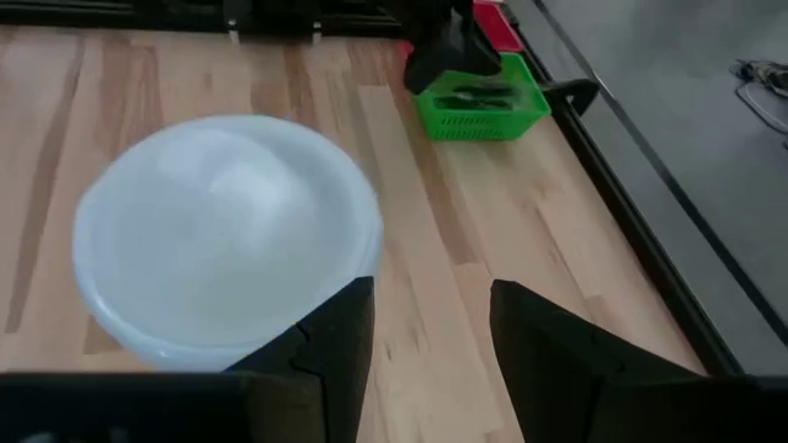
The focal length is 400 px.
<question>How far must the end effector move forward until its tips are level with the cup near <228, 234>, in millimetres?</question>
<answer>About 35 millimetres.</answer>
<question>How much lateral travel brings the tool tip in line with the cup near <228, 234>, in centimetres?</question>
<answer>Just about 7.0 centimetres to the left.</answer>
